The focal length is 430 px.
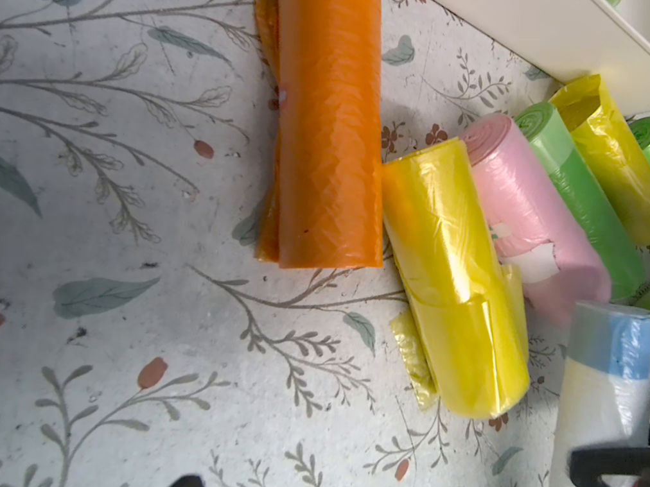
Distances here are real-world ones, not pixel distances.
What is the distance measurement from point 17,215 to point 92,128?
3.6cm

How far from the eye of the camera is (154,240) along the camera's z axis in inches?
7.16

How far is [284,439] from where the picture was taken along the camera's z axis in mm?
199

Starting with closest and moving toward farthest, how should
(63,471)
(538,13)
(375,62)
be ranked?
(63,471) < (375,62) < (538,13)

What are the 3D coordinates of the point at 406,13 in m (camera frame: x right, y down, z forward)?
(0.047, -0.122, 0.243)

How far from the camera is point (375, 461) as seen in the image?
8.58 inches

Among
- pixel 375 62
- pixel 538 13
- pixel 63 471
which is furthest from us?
pixel 538 13

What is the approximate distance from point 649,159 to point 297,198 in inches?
12.33

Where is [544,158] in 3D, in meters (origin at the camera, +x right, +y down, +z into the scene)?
(0.132, -0.048, 0.239)

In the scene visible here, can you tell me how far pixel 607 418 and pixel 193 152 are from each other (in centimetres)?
21.8

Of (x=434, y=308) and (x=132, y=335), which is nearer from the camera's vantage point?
(x=132, y=335)

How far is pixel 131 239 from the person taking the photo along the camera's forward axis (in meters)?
0.18

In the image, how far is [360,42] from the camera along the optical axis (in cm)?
18.1

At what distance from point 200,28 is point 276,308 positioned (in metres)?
0.11

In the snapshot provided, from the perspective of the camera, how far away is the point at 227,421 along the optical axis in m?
0.19

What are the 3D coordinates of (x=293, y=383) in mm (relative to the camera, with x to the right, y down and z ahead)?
(-12, 60, 202)

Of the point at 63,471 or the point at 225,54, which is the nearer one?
the point at 63,471

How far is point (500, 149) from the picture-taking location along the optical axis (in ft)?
0.67

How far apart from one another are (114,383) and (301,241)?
81 mm

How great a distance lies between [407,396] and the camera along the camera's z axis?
22.8 cm

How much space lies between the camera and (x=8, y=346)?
6.40 inches

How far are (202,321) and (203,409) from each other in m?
0.03

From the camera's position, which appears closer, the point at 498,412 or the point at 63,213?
the point at 63,213
